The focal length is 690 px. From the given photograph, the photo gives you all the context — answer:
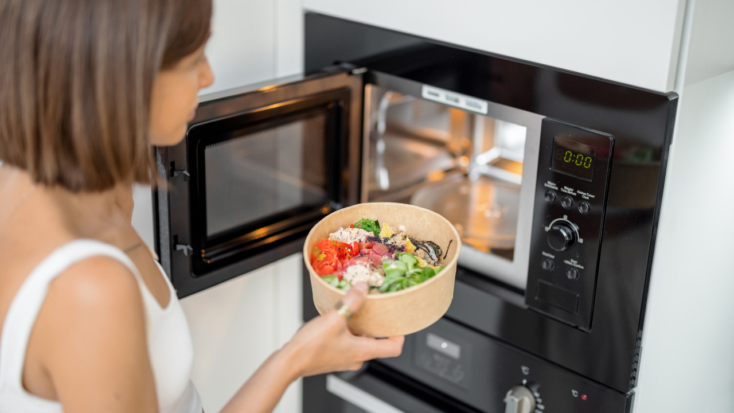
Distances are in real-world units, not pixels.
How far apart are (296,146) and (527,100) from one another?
1.25ft

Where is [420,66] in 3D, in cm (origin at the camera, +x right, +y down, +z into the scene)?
(8, -21, 105)

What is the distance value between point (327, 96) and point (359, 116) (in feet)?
0.30

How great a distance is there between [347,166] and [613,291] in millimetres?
473

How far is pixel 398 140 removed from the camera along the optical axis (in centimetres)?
139

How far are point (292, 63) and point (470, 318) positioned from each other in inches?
21.2

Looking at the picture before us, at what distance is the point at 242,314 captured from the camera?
133 centimetres

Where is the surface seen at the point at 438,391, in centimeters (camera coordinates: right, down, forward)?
(13, 33, 123)

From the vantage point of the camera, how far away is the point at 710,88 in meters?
0.89

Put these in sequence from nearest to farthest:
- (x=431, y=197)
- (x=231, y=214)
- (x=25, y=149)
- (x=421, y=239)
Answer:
(x=25, y=149) < (x=421, y=239) < (x=231, y=214) < (x=431, y=197)

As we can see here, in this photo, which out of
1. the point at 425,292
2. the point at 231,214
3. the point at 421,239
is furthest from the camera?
the point at 231,214

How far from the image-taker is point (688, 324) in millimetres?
1018

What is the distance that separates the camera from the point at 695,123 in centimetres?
87

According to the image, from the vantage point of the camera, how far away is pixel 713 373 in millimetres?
1121

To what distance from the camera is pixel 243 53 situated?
3.81ft

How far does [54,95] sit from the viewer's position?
558 mm

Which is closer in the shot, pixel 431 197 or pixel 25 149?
pixel 25 149

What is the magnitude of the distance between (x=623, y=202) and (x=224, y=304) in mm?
742

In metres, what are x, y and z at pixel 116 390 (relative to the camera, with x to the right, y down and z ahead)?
(-0.22, 0.16, 0.61)

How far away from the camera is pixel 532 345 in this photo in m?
1.05

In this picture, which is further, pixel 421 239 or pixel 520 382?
pixel 520 382

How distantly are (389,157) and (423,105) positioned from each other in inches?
5.3

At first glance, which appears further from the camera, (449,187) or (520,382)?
(449,187)
